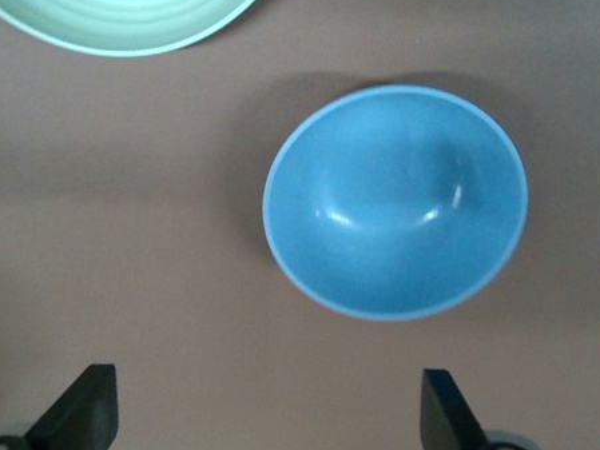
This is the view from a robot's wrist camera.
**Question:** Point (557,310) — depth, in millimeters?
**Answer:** Maybe 364 mm.

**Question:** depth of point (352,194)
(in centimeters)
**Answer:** Approximately 31.3 cm.

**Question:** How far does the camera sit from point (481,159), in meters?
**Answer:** 0.278 m or so.

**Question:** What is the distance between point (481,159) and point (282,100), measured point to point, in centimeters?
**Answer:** 11.7 cm

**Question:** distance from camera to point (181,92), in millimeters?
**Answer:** Roughly 299 mm from the viewpoint.

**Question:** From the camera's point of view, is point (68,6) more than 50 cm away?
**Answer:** Nope

